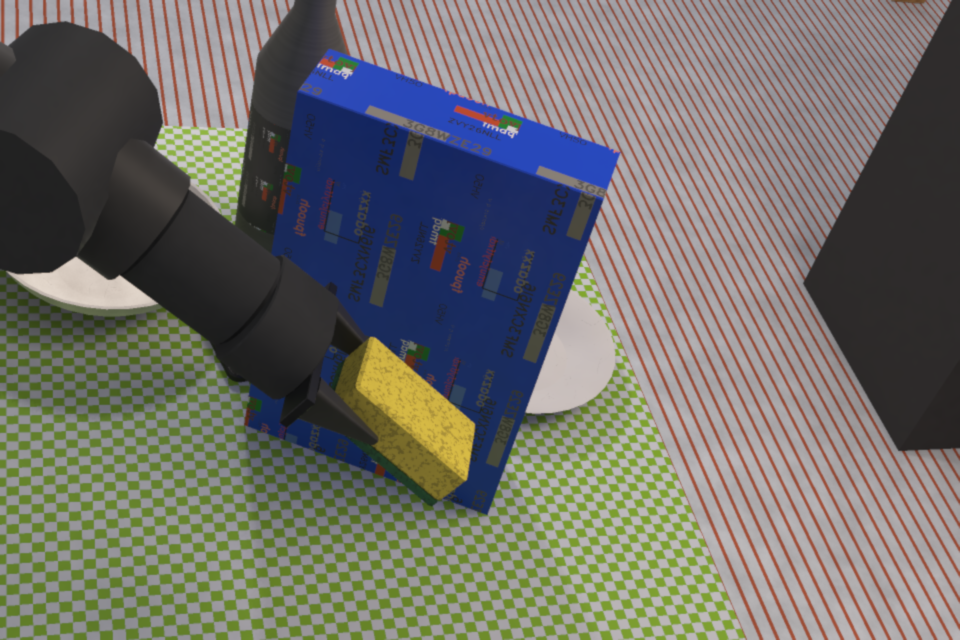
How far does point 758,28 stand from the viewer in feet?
10.420

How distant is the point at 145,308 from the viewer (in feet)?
3.430

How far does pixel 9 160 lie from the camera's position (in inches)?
25.86

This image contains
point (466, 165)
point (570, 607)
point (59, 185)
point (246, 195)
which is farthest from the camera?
point (246, 195)

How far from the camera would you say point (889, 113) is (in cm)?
302.9

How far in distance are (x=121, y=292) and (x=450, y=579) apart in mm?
364

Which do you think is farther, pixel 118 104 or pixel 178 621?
pixel 178 621

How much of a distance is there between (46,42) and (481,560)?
0.490 metres

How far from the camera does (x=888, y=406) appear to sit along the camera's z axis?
2.259 meters

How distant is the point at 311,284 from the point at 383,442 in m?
0.100

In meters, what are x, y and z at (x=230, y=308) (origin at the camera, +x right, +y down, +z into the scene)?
(-0.135, -0.006, 0.734)

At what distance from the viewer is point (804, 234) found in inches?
103.23

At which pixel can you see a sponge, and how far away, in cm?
(406, 422), 78.2 cm

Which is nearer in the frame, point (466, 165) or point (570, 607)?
point (466, 165)

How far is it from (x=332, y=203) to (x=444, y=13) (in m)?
2.113

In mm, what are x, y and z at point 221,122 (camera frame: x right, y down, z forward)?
(-469, -359, 2463)

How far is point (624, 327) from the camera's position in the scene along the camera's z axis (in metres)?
2.308

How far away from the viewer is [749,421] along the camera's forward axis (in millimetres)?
2211
